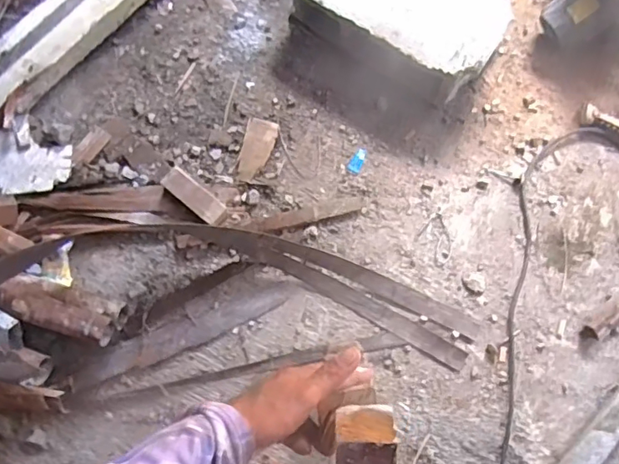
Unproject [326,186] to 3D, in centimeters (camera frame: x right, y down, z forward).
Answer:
(3.2, -8.5, 100.0)

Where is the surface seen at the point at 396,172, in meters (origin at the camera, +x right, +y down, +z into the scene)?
(0.165, -0.113, 1.007)

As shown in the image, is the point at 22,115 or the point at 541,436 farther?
the point at 22,115

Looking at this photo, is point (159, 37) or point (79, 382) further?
point (159, 37)

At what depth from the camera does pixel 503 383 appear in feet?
2.994

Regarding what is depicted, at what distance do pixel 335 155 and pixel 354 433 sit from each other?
2.275 feet

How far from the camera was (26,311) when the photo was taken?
853 mm

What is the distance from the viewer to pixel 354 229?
982mm

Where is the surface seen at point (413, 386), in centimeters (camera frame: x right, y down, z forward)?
(17.8, 26.6, 91.2)

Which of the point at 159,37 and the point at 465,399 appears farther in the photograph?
the point at 159,37

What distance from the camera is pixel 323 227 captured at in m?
0.982

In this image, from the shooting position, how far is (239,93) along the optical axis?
1044 mm

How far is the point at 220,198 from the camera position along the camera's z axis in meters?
0.983

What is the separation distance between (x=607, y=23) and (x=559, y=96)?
15.1 cm

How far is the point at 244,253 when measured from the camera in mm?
953

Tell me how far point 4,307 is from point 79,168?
0.285 m

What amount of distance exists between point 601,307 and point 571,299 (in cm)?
4.9

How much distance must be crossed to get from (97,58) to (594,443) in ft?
3.706

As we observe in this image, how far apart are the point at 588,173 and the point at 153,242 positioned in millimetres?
821

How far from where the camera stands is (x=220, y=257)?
97.3cm

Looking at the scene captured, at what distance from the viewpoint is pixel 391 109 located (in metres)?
1.021
